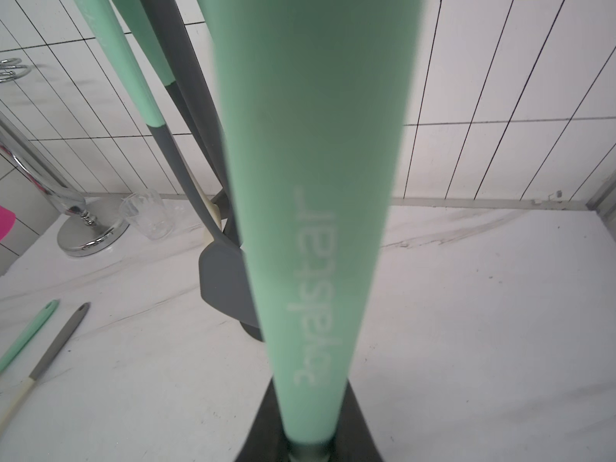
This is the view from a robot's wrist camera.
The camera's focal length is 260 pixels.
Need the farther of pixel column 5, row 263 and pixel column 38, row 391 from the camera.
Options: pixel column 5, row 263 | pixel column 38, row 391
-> pixel column 5, row 263
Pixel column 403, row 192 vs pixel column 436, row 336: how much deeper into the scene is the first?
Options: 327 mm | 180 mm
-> 180 mm
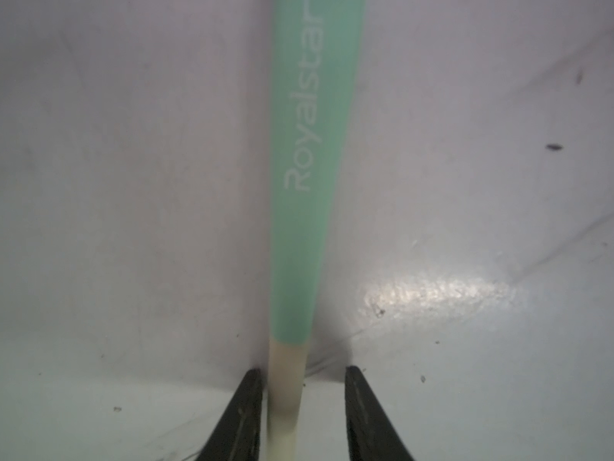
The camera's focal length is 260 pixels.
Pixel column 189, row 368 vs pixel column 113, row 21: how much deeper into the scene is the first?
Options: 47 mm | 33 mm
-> 33 mm
